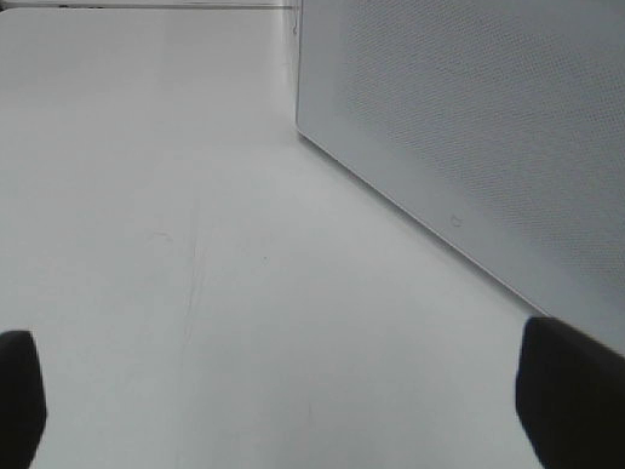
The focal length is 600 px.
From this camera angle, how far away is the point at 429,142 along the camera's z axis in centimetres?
43.2

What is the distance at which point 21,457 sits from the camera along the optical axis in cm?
11.0

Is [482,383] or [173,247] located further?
[173,247]

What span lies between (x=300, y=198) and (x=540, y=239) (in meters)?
0.196

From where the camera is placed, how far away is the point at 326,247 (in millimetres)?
475

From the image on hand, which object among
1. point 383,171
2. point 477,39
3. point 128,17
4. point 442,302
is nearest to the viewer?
point 477,39

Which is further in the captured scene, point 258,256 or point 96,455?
point 258,256

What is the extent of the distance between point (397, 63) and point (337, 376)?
0.217 m

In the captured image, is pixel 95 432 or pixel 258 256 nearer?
pixel 95 432

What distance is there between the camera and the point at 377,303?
441mm

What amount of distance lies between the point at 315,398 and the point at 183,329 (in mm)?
105

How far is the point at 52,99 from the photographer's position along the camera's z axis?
58.8 centimetres

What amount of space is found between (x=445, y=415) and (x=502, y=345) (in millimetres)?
69

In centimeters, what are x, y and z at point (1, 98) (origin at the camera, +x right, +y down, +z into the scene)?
(-31.0, -13.6, 58.7)

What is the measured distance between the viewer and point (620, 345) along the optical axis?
391 mm

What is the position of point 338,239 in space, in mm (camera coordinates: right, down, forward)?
(21, 4, 481)

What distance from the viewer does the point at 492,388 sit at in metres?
0.402

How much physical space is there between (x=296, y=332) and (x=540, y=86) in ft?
0.728

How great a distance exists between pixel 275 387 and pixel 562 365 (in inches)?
12.03

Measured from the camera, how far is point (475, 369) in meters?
0.410

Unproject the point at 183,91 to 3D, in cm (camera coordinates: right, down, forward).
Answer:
(-13.1, -14.6, 60.2)

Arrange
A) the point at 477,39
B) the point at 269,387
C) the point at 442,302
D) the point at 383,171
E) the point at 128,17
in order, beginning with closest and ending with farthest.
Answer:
1. the point at 477,39
2. the point at 269,387
3. the point at 442,302
4. the point at 383,171
5. the point at 128,17

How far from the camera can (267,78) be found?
620 millimetres
